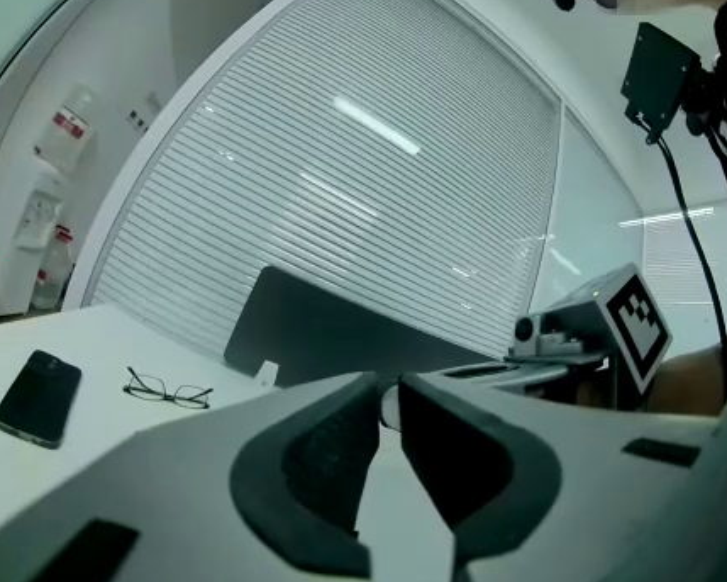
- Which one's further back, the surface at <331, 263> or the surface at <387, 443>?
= surface at <331, 263>
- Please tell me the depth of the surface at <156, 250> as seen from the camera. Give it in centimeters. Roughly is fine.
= 51
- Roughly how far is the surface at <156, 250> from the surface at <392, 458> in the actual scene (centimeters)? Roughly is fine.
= 68
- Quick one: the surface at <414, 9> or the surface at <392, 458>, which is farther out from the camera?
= surface at <414, 9>
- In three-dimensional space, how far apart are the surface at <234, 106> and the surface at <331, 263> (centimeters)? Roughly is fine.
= 49
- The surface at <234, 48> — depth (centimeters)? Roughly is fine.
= 47
